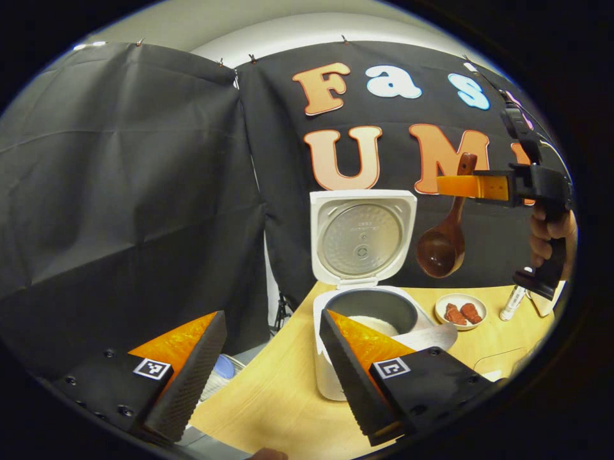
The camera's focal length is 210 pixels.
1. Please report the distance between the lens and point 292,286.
I'd say 113.0 centimeters.
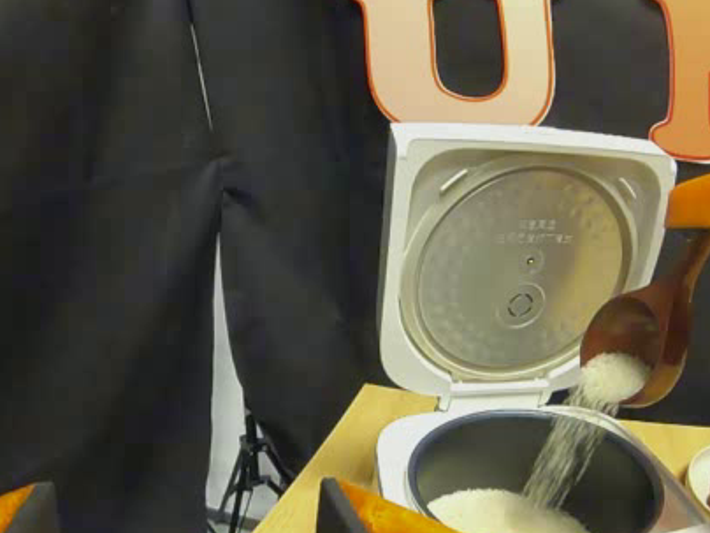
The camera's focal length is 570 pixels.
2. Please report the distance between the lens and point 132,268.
I'd say 80.0 centimeters.
